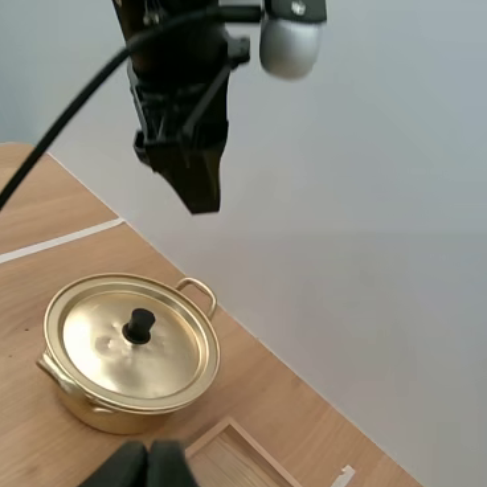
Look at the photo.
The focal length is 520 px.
[INFO] the gold pot @ column 131, row 355 physical width: 17 cm
[INFO] the gold pot @ column 131, row 355 z-depth: 47 cm
[INFO] the pot handle @ column 201, row 286 depth (from camera): 55 cm
